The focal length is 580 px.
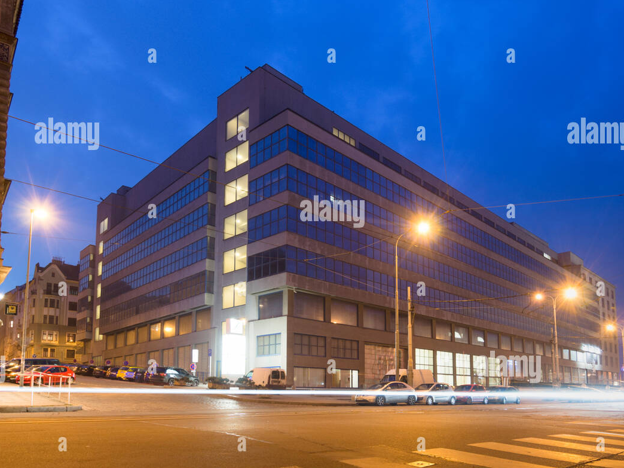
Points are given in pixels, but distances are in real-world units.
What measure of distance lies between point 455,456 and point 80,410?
1542cm

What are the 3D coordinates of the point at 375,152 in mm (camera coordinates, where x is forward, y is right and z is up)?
(65133, 7235, 9296)

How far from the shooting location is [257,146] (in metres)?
55.7

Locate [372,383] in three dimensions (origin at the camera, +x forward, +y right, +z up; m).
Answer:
(56.98, 6.05, -14.88)

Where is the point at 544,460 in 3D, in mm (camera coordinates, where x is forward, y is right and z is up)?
(8656, 3566, -3469)

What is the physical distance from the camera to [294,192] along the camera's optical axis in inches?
2017

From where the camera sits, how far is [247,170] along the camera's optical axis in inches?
2242

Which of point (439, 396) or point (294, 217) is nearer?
point (439, 396)

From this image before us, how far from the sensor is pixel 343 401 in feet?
114

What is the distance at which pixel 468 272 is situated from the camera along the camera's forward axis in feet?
249

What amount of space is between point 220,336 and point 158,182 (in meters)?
28.5

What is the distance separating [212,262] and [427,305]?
80.4 feet

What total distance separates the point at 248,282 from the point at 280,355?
8182mm

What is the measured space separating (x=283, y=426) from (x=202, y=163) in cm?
5347

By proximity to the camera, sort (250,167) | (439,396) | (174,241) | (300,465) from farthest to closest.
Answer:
(174,241) > (250,167) > (439,396) > (300,465)

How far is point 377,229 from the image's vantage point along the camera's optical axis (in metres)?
59.8

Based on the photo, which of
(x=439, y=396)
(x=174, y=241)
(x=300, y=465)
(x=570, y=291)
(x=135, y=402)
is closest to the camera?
(x=300, y=465)

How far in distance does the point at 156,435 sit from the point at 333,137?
47360mm

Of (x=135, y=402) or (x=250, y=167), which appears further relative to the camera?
(x=250, y=167)

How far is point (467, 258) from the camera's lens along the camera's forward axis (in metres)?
76.2

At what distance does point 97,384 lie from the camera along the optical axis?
41747mm

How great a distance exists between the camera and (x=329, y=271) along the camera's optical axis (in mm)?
53381
